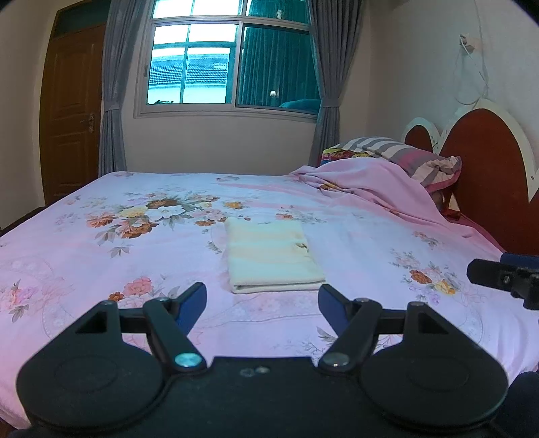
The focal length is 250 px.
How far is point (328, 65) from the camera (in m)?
1.777
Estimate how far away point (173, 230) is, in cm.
65.7
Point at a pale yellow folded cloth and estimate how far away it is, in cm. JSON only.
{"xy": [271, 258], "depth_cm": 52.9}
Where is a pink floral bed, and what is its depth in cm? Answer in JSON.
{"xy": [101, 256], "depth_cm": 49.0}
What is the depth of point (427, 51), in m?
1.081
